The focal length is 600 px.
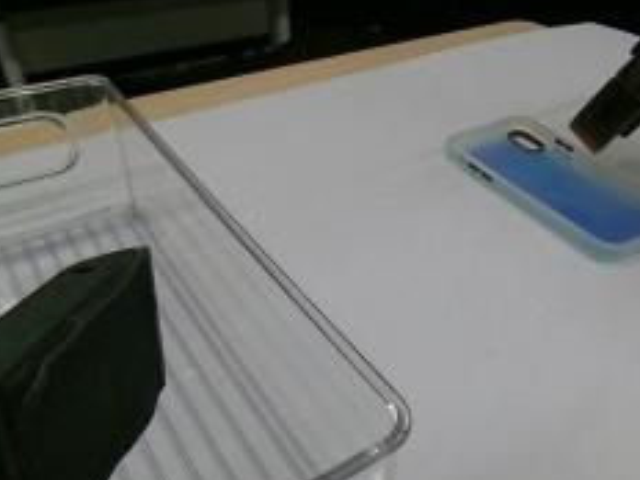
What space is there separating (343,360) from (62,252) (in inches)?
8.25

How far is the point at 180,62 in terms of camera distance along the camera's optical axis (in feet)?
7.15

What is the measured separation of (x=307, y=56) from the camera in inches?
45.63

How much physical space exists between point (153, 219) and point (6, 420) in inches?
10.86

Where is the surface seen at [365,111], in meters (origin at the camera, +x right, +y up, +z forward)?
(0.036, 0.097, 0.458)

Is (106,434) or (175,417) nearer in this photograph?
(106,434)

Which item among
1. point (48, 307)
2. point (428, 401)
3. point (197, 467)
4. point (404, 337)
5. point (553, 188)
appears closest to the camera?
point (48, 307)

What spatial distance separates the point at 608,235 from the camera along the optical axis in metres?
0.32

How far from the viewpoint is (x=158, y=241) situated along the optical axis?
323mm

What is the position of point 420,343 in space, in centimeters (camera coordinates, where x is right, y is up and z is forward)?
(4.4, -4.5, 25.7)

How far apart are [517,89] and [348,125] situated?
15.8 centimetres

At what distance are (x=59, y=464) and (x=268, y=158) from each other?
0.33m

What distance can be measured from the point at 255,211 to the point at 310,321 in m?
0.18

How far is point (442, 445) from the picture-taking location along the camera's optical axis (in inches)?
8.45

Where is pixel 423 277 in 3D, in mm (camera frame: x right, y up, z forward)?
(52, -19, 295)

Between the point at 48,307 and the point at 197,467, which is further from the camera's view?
the point at 197,467

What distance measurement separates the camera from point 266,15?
188.5cm

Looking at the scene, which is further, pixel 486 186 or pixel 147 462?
pixel 486 186

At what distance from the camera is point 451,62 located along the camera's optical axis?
0.55 m

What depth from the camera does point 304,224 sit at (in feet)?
1.10

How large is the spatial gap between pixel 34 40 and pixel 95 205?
1.47m

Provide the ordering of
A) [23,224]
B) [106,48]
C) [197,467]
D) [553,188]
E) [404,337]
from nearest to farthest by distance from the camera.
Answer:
[197,467] < [404,337] < [23,224] < [553,188] < [106,48]

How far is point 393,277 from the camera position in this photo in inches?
11.65
